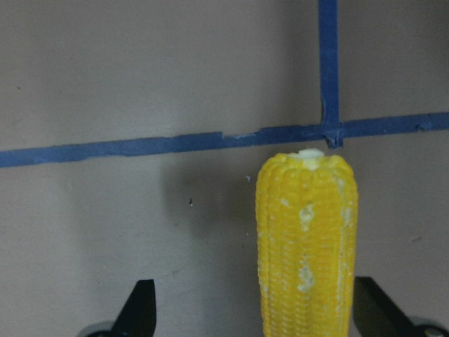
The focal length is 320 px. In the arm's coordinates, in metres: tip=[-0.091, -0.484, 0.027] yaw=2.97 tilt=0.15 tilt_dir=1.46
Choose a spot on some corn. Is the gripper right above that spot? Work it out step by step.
Corn: pixel (308, 239)
Going straight down, the gripper lands at: (247, 255)
Gap right in the picture ≈ 0.019 m
Gap up in the picture ≈ 0.038 m
Picture right, in the arm's axes = (cos(yaw), sin(yaw)) = (cos(2.97), sin(2.97)) = (-0.985, 0.171)
Picture up, in the arm's axes = (-sin(yaw), cos(yaw)) = (-0.171, -0.985)
Move = gap right * picture right + gap up * picture up = 0.019 * (-0.985, 0.171) + 0.038 * (-0.171, -0.985) = (-0.025, -0.034) m
Target = tip + move = (-0.091, -0.484) + (-0.025, -0.034) = (-0.116, -0.518) m
Length of the move = sqrt((-0.025)^2 + (-0.034)^2) = 0.042 m
Lined up (within 0.02 m)? 0.042 >= 0.02, so no
